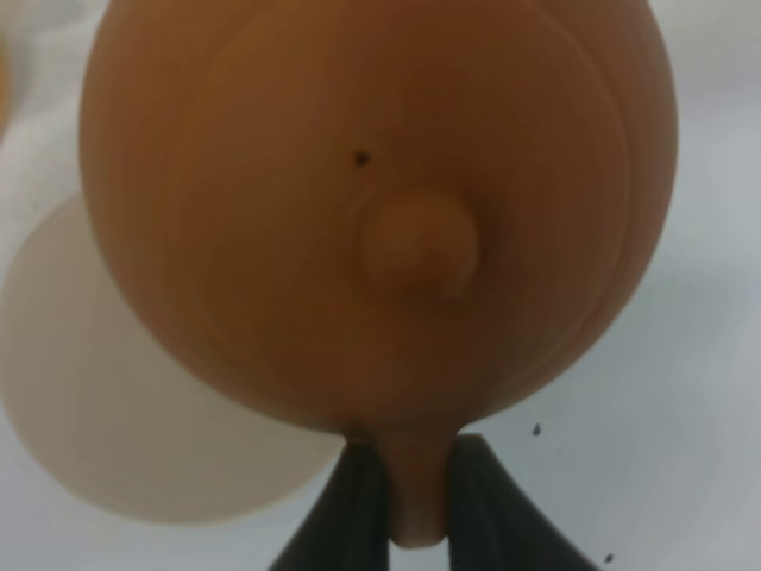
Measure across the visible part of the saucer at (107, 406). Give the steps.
Physical size ≈ 11.1 cm
Edge pixels: (6, 279), (250, 511)
Size in pixels = √((250 − 6)² + (511 − 279)²) = 337 px
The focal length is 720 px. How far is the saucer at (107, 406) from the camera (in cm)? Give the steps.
Distance from the camera = focal length × physical size / size in pixels = 720 × 11.1 / 337 = 23.7 cm
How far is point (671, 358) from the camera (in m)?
0.28
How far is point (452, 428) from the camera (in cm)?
12.5
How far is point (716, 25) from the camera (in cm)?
25.7
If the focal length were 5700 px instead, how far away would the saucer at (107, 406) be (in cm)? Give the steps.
Distance from the camera = focal length × physical size / size in pixels = 5700 × 11.1 / 337 = 187.7 cm
